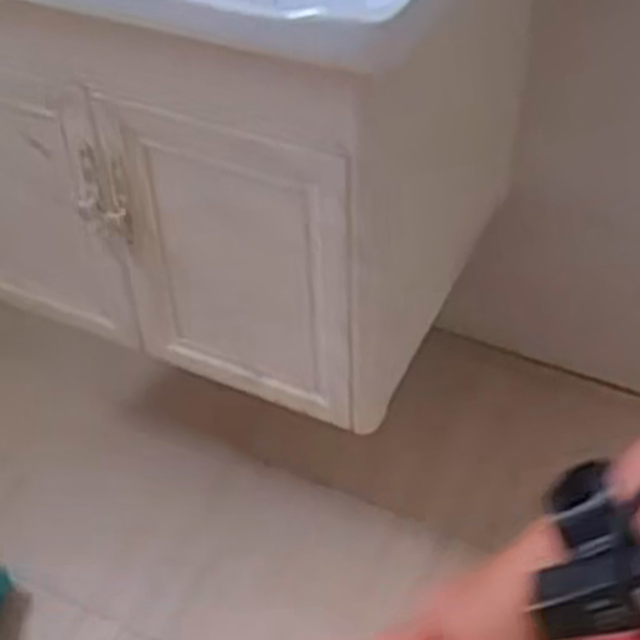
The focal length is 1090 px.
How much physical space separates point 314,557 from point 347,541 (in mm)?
46

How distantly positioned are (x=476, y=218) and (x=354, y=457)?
1.305 ft

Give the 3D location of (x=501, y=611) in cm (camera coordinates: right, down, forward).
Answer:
(8.7, 14.0, 53.4)

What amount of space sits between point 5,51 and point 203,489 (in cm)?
66.5

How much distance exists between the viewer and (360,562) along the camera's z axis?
1348mm

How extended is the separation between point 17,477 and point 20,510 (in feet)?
0.212

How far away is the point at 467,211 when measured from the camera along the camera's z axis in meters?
1.182

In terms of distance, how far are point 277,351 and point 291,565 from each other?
364 mm

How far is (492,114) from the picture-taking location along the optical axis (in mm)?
1170

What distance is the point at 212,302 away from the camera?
110.2cm

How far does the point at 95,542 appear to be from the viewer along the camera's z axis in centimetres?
137.3

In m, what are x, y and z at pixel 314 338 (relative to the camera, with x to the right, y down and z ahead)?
(-0.006, 0.018, 1.084)

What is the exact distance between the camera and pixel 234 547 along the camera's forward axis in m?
1.375

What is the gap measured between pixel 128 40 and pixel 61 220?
266 mm

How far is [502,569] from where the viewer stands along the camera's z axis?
0.530 m

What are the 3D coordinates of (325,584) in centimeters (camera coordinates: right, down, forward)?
(0.5, 32.3, 133.9)

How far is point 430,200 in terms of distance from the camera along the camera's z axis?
105.9cm

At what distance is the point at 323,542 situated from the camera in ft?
4.498
